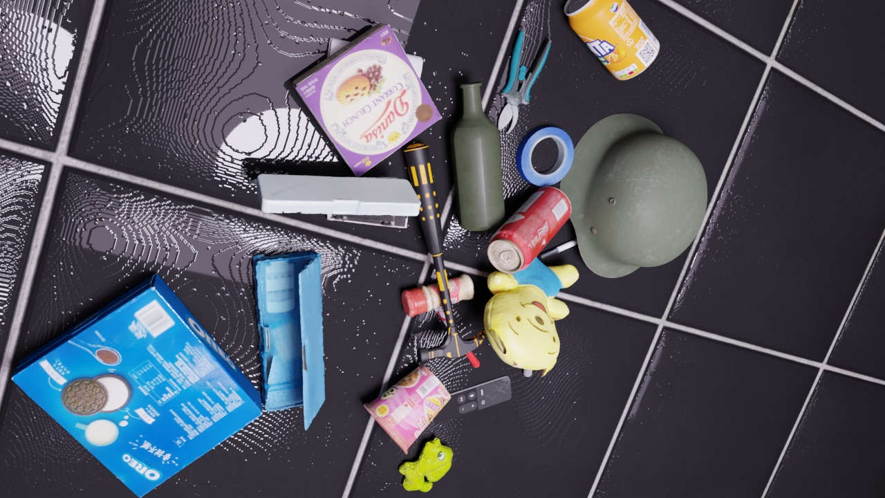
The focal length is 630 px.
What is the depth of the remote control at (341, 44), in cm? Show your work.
Edge pixels: (327, 45), (422, 67)
Real size across the line of sight ≈ 13.1 cm
Size in pixels = √((422 - 327)² + (67 - 45)²) = 98 px
Depth = focal length × real size / size in pixels = 630 × 13.1 / 98 = 84.2 cm
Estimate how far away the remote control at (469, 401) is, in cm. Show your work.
Edge pixels: (436, 417), (512, 392)
Real size across the line of sight ≈ 13.3 cm
Size in pixels = √((512 - 436)² + (417 - 392)²) = 80 px
Depth = focal length × real size / size in pixels = 630 × 13.3 / 80 = 104.7 cm
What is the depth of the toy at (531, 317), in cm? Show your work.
Edge pixels: (530, 264), (530, 375)
Real size across the line of sight ≈ 16.9 cm
Size in pixels = 375 - 264 = 111 px
Depth = focal length × real size / size in pixels = 630 × 16.9 / 111 = 95.9 cm
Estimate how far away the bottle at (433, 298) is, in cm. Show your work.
Edge pixels: (402, 305), (473, 286)
Real size across the line of sight ≈ 11.2 cm
Size in pixels = √((473 - 402)² + (305 - 286)²) = 73 px
Depth = focal length × real size / size in pixels = 630 × 11.2 / 73 = 96.7 cm
